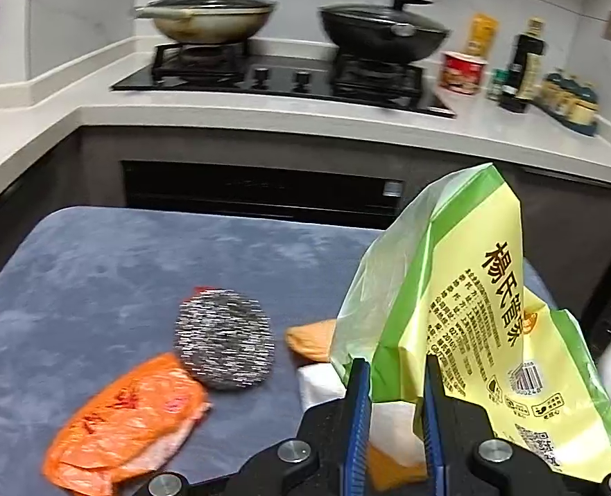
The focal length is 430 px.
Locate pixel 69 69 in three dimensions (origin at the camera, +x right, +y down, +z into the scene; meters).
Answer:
(-0.583, -0.414, 0.845)

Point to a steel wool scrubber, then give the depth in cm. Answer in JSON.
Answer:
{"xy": [225, 339], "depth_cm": 32.8}

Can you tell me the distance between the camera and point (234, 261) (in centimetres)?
48.2

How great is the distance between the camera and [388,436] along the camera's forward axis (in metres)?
0.277

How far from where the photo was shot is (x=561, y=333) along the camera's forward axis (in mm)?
156

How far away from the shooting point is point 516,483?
0.058 metres

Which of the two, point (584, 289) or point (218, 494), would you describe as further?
point (584, 289)

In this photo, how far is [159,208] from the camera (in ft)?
2.875

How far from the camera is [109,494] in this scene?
22.8 centimetres

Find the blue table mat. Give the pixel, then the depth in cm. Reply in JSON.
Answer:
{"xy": [46, 433], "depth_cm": 27.6}

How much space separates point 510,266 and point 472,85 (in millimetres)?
1109

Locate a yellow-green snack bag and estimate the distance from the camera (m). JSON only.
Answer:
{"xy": [476, 322], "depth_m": 0.123}

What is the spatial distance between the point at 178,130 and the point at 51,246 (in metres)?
0.387

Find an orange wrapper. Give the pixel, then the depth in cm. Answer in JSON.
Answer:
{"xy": [130, 426], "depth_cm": 26.4}

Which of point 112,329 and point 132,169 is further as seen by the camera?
point 132,169

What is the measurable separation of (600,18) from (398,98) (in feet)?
2.584

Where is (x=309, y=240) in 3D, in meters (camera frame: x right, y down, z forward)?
(0.005, -0.010, 0.531)

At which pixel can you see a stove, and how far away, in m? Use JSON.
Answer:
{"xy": [282, 76], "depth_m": 0.940}

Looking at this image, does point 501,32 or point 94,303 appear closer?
point 94,303

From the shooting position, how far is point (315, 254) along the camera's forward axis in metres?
0.507

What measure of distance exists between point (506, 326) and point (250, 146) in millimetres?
724

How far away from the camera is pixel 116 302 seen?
1.340ft
